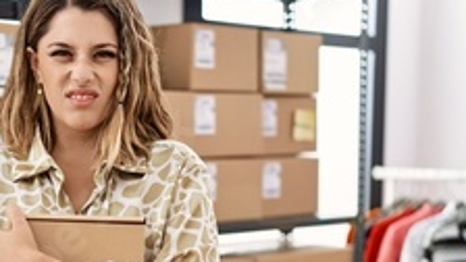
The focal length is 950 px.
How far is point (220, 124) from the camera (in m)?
2.56
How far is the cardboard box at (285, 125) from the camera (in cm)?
277.5
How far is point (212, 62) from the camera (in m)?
2.54
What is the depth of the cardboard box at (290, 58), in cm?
274.8
